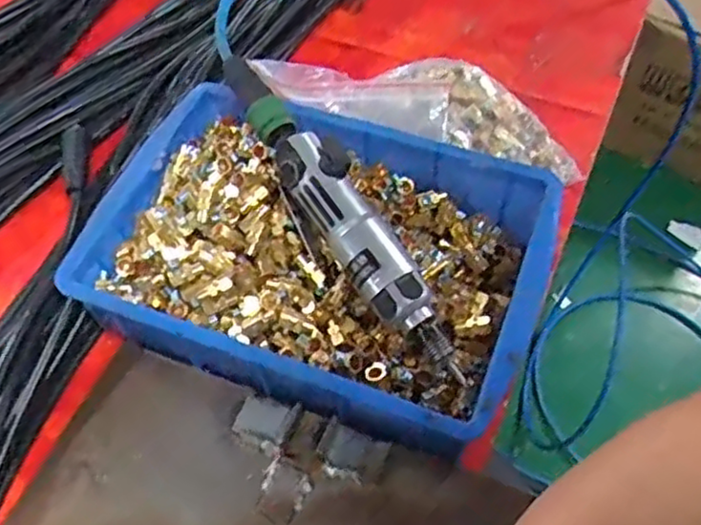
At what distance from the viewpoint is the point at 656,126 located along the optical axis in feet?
6.020

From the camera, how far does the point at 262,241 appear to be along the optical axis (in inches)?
18.85

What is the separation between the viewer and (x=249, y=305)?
461 millimetres

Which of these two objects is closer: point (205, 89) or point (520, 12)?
point (205, 89)

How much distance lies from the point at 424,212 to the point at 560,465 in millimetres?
866

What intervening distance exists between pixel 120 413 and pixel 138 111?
0.895 feet

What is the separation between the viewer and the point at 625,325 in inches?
58.32

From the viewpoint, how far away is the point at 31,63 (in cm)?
65.4

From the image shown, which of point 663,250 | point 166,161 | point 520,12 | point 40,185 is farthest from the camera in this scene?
point 663,250

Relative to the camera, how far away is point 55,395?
0.484m

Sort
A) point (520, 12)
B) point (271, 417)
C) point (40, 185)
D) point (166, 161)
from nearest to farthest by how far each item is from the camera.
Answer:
1. point (271, 417)
2. point (166, 161)
3. point (40, 185)
4. point (520, 12)

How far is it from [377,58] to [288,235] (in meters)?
0.293

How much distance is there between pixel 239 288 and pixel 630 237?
1.233 meters

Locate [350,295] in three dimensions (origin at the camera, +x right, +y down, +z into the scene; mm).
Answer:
(0, 22, 463)

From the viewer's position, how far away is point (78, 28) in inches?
26.52

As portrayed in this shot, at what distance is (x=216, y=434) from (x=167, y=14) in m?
0.429

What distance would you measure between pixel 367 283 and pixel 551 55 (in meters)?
0.430

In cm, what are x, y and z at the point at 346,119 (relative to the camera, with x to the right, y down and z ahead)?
(-0.3, -10.7, 51.9)

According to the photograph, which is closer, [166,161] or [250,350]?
[250,350]

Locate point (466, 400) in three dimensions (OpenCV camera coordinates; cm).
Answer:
(7.3, 8.6, 43.4)

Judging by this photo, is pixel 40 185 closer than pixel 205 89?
No

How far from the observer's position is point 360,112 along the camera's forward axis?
54.5cm

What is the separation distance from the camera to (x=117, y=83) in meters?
0.630
